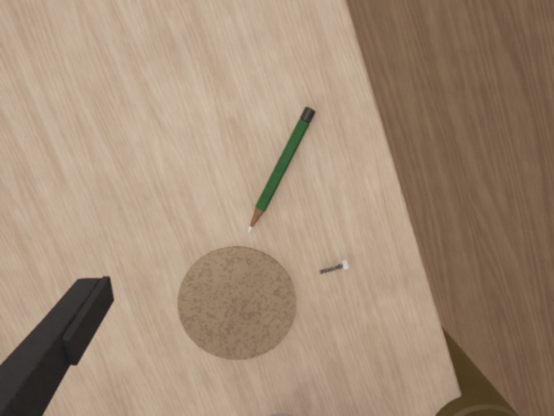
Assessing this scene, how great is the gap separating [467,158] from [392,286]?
0.954m

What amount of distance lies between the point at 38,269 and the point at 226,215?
170 millimetres

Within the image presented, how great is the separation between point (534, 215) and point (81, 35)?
4.164ft

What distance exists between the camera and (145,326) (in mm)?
416

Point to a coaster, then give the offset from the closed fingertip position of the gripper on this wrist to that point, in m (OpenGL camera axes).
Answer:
(236, 302), offset (-0.047, -0.067, -0.312)

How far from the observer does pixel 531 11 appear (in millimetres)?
1187

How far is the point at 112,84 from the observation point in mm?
377

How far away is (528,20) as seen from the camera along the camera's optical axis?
119.1 cm

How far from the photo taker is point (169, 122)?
1.259ft

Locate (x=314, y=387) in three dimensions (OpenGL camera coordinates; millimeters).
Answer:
(35, -166, -430)

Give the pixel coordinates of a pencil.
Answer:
[282,164]

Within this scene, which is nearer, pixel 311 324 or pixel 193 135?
pixel 193 135

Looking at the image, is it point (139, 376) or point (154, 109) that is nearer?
point (154, 109)

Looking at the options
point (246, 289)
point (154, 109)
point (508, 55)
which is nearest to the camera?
point (154, 109)

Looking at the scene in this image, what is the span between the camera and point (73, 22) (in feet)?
1.208

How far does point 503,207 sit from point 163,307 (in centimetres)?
113.1

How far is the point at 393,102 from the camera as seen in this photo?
1221mm

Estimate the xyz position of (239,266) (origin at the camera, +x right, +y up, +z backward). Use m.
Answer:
(-0.033, -0.051, -0.403)

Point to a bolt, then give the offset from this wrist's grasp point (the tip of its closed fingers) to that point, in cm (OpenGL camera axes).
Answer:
[335,267], offset (3.9, -3.5, -30.7)

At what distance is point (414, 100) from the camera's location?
122.1 cm
